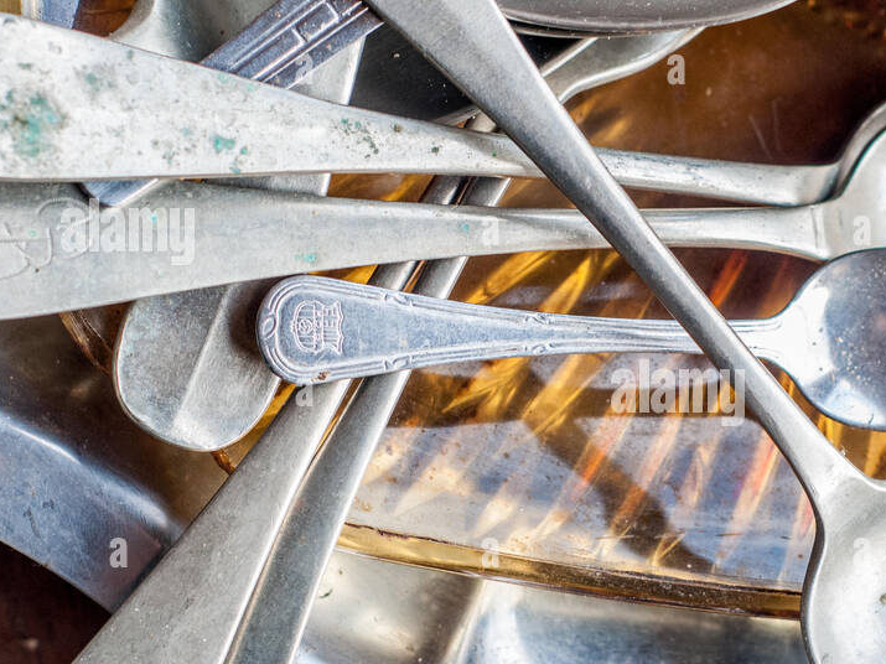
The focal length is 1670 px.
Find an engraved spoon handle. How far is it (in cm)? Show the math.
Pixel: (441, 333)
Opposite edges: (258, 328), (770, 338)
Span in the image = √((770 − 258)² + (338 − 328)²) = 512 px
Actual span ≈ 7.5 cm
Distance from the camera = focal length × actual span / span in the image = 1670 × 7.5 / 512 = 24.5 cm
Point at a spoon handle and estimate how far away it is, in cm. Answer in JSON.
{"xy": [224, 123], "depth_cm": 22.8}
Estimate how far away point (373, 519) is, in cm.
26.1
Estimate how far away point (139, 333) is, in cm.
23.9
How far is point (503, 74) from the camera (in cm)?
23.4
